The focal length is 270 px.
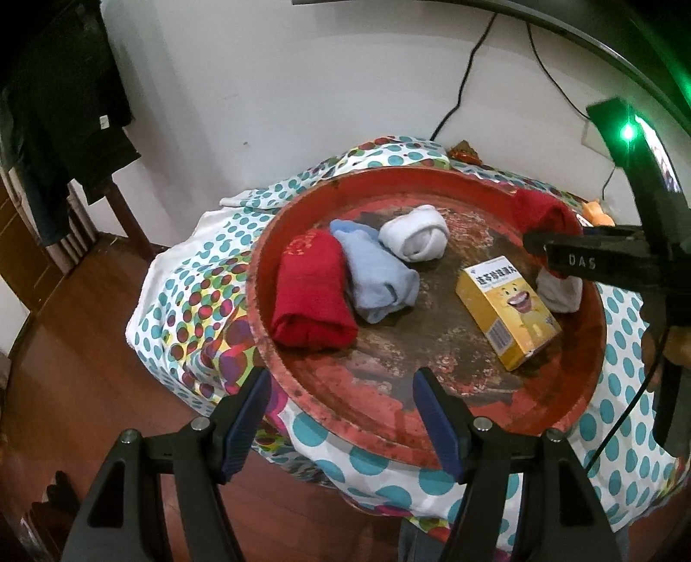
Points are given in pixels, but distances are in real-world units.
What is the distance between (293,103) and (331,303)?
496 mm

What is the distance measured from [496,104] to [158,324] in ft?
2.220

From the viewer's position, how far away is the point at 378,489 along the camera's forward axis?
13.1 cm

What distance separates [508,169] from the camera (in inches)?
15.01

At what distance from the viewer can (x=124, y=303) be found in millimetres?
1072

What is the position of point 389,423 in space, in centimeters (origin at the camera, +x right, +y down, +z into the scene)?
(3.1, 7.9, 15.4)

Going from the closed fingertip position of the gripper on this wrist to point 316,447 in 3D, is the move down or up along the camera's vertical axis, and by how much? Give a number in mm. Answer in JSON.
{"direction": "down", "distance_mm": 59}

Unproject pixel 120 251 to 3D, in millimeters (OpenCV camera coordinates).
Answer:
(-1554, -331, 1377)

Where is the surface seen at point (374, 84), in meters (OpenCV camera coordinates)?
(0.060, -0.383, 0.361)

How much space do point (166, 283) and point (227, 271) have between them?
147 millimetres

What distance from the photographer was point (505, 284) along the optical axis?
18.0 centimetres

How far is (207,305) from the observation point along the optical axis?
356 mm

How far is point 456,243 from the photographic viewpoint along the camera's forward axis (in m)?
0.255

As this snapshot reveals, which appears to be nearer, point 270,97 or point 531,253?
point 531,253

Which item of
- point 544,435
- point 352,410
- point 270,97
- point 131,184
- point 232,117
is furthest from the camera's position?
point 131,184

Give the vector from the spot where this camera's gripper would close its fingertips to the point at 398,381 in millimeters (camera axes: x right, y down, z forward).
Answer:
(39, 21, 41)

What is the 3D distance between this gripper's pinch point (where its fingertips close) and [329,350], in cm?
5.9

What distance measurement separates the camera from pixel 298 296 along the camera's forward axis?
0.162 m

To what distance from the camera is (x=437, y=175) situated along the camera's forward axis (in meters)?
0.292

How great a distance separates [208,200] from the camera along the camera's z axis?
0.753 metres

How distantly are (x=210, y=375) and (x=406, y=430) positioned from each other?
0.209 metres

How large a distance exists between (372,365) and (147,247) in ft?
3.186

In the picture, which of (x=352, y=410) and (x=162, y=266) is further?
(x=162, y=266)

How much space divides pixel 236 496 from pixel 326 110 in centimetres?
105.1

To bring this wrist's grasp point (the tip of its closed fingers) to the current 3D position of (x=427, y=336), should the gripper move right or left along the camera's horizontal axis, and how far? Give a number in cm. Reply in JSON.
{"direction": "right", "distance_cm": 6.5}

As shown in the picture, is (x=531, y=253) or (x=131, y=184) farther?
(x=131, y=184)

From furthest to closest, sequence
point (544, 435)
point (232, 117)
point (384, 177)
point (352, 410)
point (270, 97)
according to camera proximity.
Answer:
point (232, 117), point (270, 97), point (384, 177), point (352, 410), point (544, 435)
